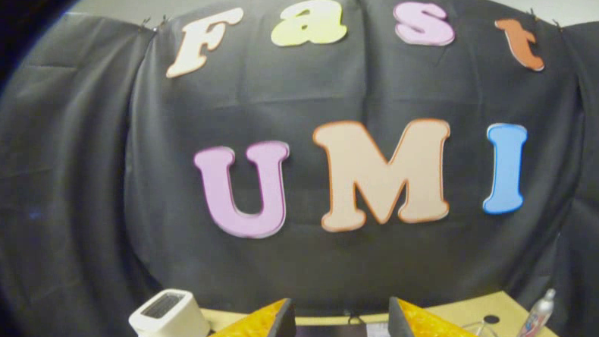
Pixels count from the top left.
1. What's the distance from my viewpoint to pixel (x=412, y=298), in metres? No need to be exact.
About 0.60 m
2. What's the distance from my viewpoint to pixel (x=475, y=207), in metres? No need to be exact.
About 0.56 m
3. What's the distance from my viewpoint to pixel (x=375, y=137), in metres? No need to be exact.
About 0.61 m
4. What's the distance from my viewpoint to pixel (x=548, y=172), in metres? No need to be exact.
About 0.51 m
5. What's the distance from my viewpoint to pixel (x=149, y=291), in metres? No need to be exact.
About 0.79 m
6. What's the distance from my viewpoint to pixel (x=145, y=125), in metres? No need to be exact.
About 0.78 m
